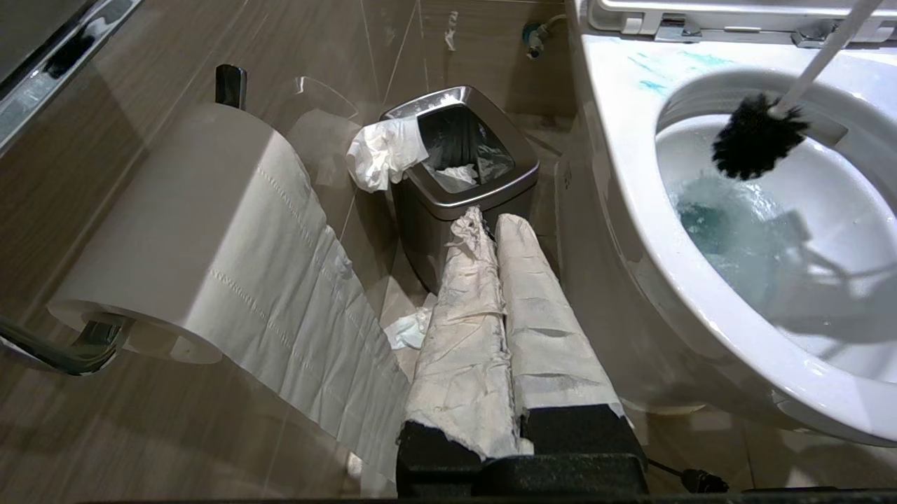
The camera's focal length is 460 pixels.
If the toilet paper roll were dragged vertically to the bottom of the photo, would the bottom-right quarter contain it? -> No.
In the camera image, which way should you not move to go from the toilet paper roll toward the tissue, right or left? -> Left.
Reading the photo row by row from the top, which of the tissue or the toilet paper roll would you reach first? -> The tissue.
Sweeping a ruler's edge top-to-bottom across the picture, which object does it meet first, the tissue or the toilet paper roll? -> The tissue.
